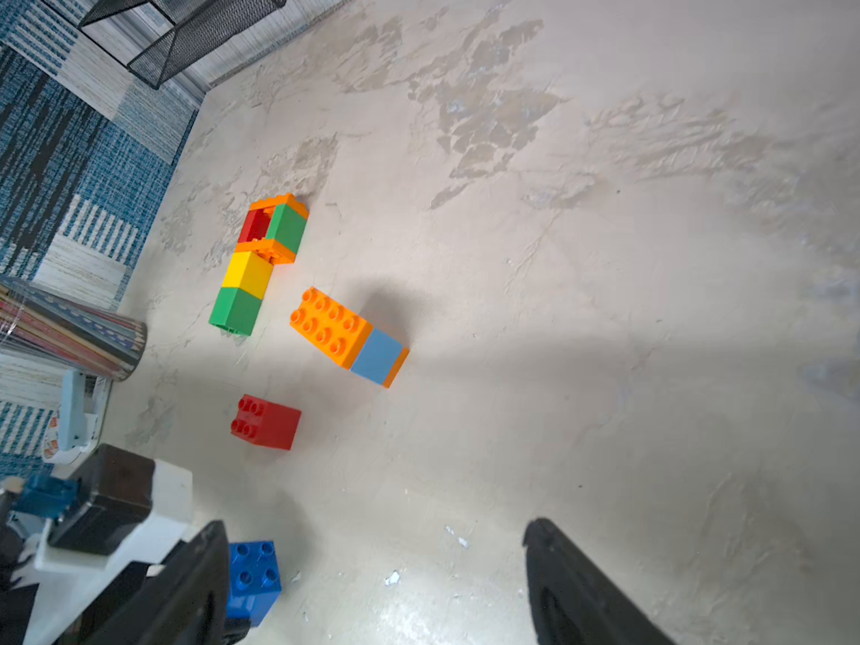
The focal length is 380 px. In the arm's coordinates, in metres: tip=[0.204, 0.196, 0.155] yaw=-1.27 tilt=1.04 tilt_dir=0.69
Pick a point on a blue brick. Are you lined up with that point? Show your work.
Blue brick: pixel (255, 567)
Spot straight below the gripper: (525, 543)
Error right in the picture: about -0.156 m
Error up in the picture: about -0.014 m
Picture right, in the arm's axes = (cos(yaw), sin(yaw)) = (cos(-1.27), sin(-1.27)) = (0.296, -0.955)
Picture up, in the arm's axes = (-sin(yaw), cos(yaw)) = (0.955, 0.296)
Move = error right * picture right + error up * picture up = -0.156 * (0.296, -0.955) + (-0.014) * (0.955, 0.296) = (-0.060, 0.145) m
Target = tip + move = (0.204, 0.196) + (-0.060, 0.145) = (0.144, 0.341) m
Length of the move = sqrt((-0.060)^2 + 0.145^2) = 0.157 m
Lined up (within 0.02 m)? 0.157 >= 0.02, so no
